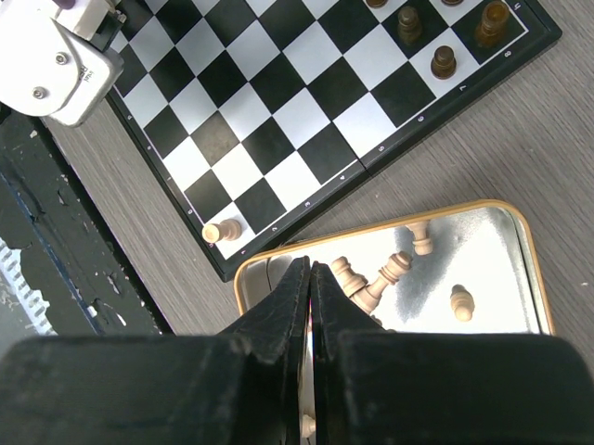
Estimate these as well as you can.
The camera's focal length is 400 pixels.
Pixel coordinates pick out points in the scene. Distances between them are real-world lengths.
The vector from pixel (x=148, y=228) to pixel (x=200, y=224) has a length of 2.6 inches.
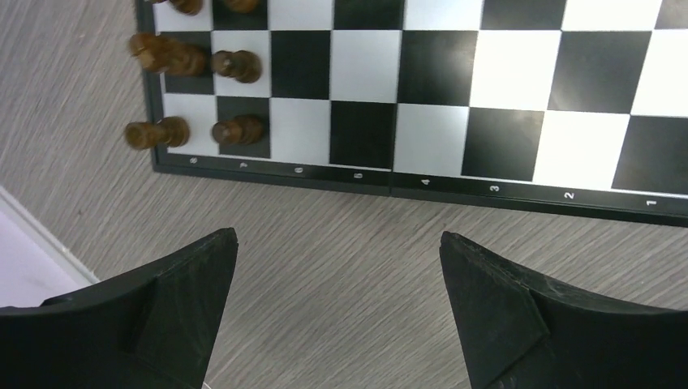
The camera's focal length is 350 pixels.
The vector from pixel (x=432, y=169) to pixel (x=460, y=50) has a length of 2.1 inches.
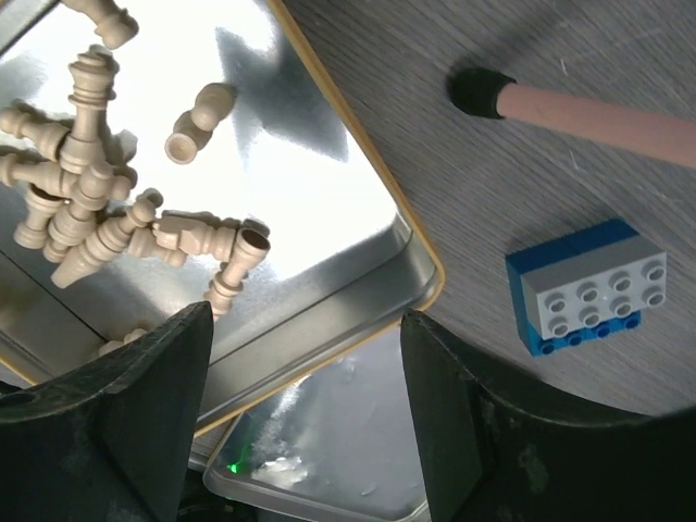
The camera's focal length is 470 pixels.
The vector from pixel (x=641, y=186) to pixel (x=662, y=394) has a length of 6.9 inches.
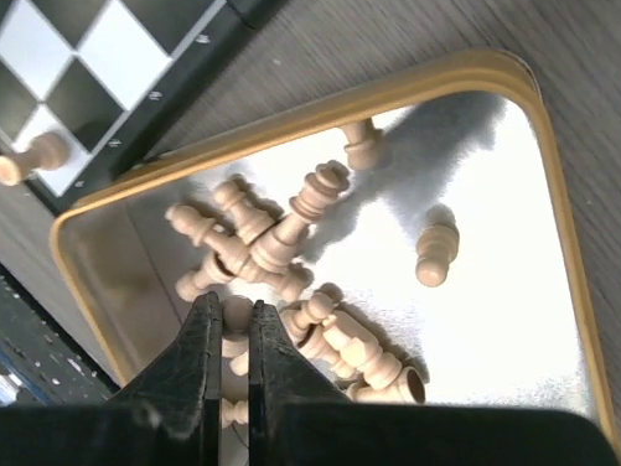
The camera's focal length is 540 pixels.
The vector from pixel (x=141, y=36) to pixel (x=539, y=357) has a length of 8.2 inches.
